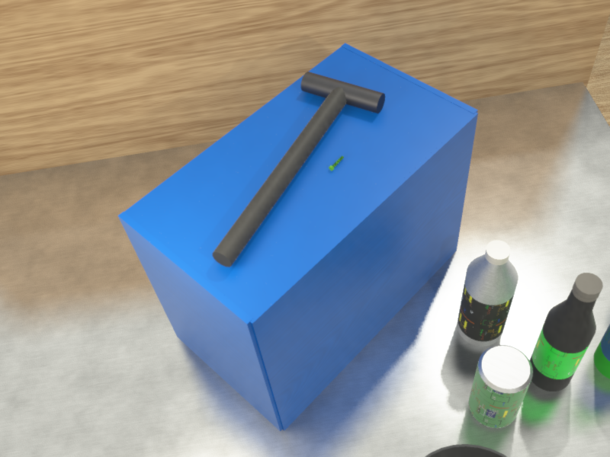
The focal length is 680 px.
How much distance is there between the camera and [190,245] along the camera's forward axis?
2.534 feet

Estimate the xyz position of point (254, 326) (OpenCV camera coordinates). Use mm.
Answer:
(-53, 103, 710)

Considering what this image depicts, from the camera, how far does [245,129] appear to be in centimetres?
88.1

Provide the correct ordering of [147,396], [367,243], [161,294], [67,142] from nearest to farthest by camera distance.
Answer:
[367,243] → [161,294] → [147,396] → [67,142]

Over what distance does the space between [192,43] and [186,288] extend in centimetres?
50.1

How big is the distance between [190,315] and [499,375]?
39.6 cm

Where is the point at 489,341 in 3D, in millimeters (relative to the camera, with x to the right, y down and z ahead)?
(268, 164, 983)

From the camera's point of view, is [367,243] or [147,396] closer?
[367,243]

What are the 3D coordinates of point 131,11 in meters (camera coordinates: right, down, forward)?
(-0.271, -0.339, 1.061)

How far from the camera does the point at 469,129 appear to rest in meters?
0.868

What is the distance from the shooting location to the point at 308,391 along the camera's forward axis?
0.932 metres

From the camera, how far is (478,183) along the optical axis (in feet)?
3.878

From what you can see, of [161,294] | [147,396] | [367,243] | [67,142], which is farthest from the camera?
[67,142]

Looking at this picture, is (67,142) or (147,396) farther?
(67,142)

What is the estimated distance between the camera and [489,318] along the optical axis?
3.048ft

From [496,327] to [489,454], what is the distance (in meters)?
0.197

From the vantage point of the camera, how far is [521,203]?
45.14 inches

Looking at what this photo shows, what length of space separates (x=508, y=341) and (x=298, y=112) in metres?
0.454

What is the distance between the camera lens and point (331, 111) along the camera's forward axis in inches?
33.63

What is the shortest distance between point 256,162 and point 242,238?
0.438 ft

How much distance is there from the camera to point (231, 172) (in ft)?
2.743

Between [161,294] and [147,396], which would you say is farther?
[147,396]

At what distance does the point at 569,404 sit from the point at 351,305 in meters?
0.337
